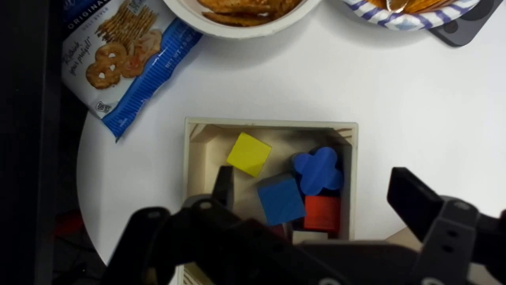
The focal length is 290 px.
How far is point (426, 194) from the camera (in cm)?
12.6
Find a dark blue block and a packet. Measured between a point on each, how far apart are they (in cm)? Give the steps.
Dark blue block: pixel (278, 189), depth ≈ 21.6 cm
Packet: pixel (129, 42), depth ≈ 26.6 cm
Difference in the image plane ≈ 18.4 cm
Depth difference = 26.6 − 21.6 = 5.0 cm
Distance = √(difference in the image plane² + depth difference²) = √(18.4² + 5.0²) = 19.1 cm
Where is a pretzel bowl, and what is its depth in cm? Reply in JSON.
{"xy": [422, 20], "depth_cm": 23.7}
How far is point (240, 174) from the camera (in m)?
0.278
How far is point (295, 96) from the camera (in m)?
0.279
